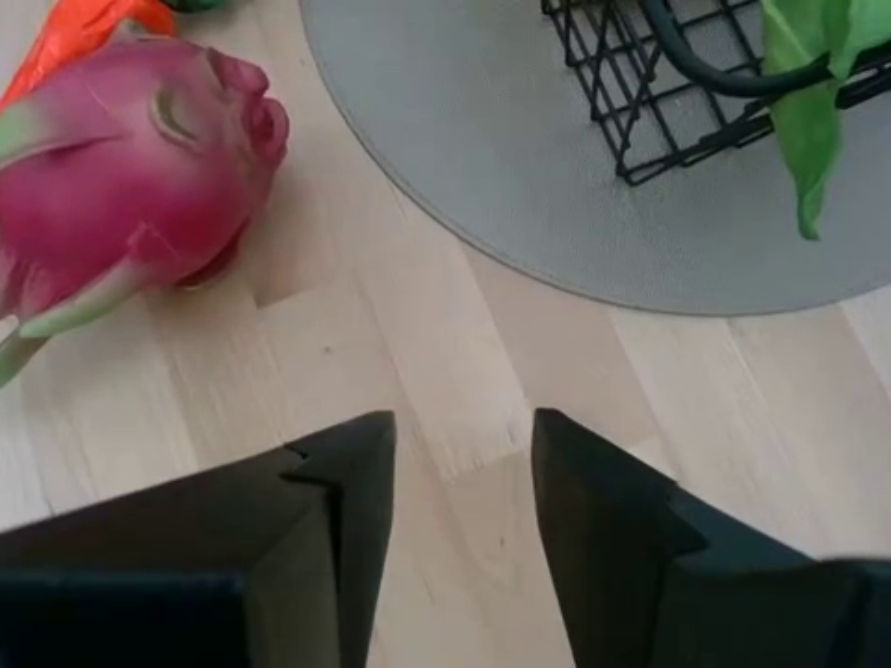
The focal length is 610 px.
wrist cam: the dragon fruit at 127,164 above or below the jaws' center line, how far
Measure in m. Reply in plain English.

From the hand camera's perspective, the dragon fruit at 127,164 is offset from the gripper centerline by 0.040 meters up.

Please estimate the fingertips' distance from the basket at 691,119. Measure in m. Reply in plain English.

The separation between the fingertips and the basket at 691,119 measures 0.227 meters.

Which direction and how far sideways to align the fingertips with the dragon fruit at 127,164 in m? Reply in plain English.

Laterally, the dragon fruit at 127,164 lies away from the gripper tips by 0.099 meters left.

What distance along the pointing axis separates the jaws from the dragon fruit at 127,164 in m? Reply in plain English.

Moving straight along its axis, the tool tip reaches the level of the dragon fruit at 127,164 after 0.099 meters.

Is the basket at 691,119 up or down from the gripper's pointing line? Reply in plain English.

In the gripper frame, pointing straight at the basket at 691,119 requires the gripper to move up.

